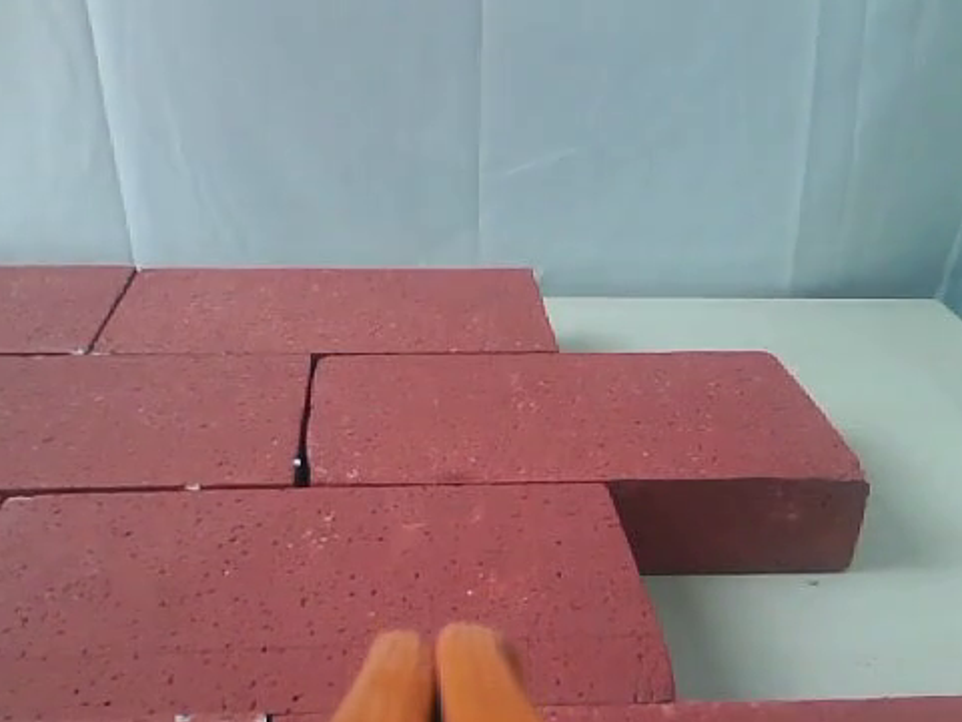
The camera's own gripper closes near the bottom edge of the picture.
the paved bricks at (289, 572) distance (gripper tips): 23.6 cm
